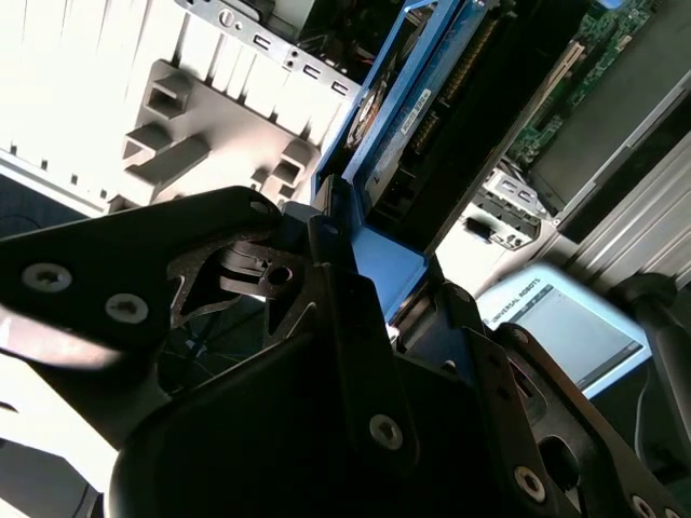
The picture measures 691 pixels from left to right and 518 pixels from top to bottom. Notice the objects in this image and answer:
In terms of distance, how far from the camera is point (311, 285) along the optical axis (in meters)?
0.100

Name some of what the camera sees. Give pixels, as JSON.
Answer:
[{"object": "disk", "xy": [416, 107]}]

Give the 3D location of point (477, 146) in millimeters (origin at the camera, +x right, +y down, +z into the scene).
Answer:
(39, -32, 125)

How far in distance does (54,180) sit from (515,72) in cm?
60.6

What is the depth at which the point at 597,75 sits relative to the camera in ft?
1.339

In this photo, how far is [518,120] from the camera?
12.2 cm

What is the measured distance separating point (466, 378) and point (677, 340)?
1.706 feet

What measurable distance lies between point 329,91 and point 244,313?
140.8 centimetres

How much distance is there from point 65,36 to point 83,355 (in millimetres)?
535

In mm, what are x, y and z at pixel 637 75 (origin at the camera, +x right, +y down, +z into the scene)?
(238, -147, 342)

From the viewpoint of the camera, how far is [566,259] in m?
0.526

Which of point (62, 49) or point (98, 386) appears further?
point (62, 49)

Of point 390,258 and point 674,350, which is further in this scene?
point 674,350

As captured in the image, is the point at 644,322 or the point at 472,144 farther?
the point at 644,322

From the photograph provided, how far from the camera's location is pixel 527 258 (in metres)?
0.532

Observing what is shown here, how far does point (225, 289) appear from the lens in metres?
0.117

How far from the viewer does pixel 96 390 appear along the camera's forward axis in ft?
0.214

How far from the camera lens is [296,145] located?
18.87 inches
